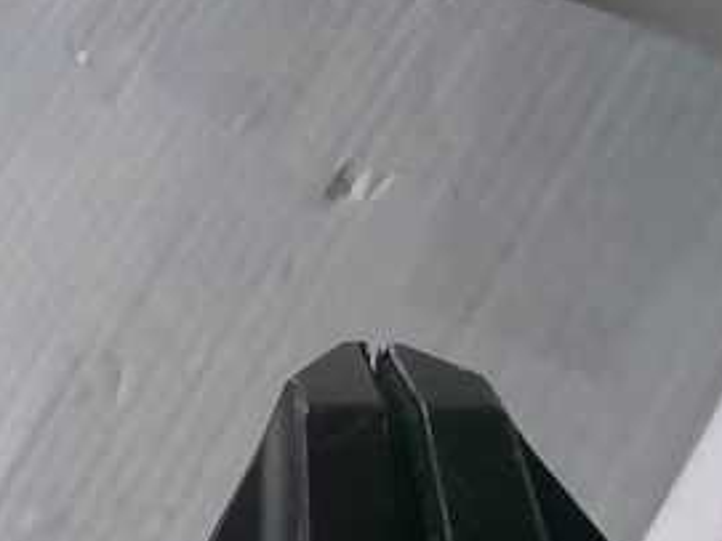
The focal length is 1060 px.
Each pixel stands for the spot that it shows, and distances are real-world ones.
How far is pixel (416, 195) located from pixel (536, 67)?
Roughly 2.5 cm.
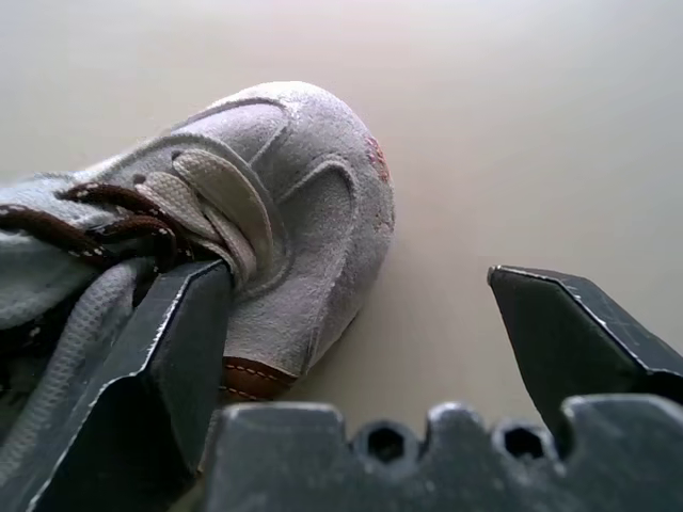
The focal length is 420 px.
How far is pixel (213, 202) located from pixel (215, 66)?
Roughly 9.4 cm.
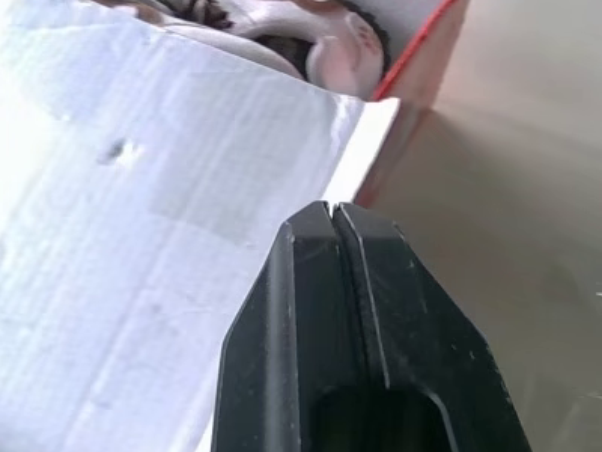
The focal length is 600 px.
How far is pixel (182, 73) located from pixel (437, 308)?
Roughly 11.2 cm.
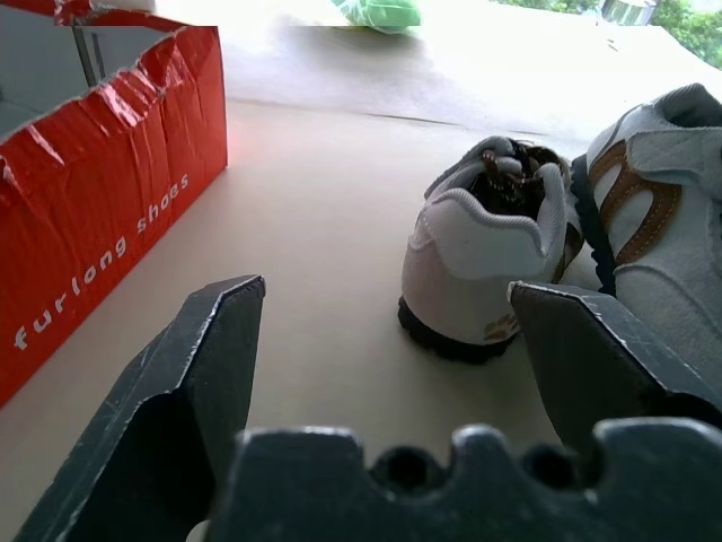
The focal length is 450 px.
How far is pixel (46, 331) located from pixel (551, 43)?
Roughly 61.1 cm.
